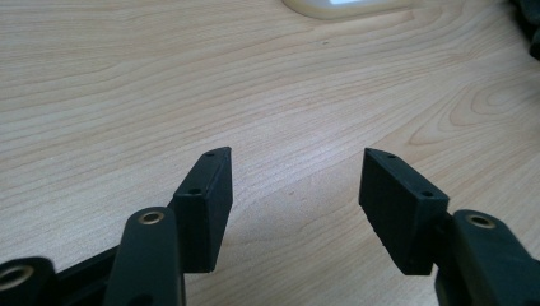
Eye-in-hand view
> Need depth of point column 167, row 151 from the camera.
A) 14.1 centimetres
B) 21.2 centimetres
A
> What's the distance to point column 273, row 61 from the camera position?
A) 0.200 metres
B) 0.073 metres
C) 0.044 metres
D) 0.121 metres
A
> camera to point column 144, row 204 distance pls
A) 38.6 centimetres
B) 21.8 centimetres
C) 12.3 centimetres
C
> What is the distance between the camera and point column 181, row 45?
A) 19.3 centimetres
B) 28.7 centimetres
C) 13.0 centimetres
A
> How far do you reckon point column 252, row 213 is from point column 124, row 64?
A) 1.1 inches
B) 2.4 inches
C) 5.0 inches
C
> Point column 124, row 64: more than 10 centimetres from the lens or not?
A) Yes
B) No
A
